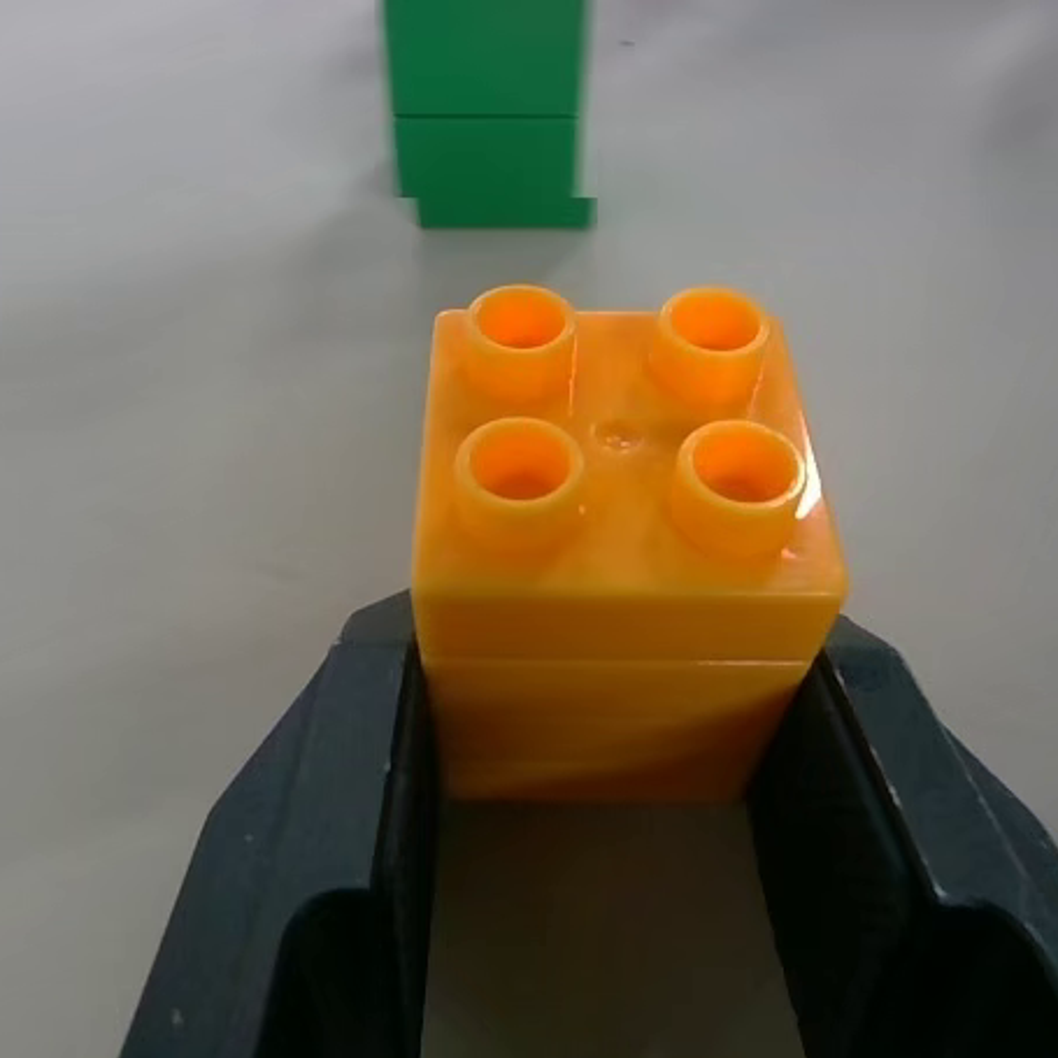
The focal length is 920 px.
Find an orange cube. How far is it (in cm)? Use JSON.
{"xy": [622, 542], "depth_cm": 7.1}
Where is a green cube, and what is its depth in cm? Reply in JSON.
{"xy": [489, 103], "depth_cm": 14.2}
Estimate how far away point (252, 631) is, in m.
0.099
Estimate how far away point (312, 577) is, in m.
0.104
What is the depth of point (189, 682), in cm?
9.6
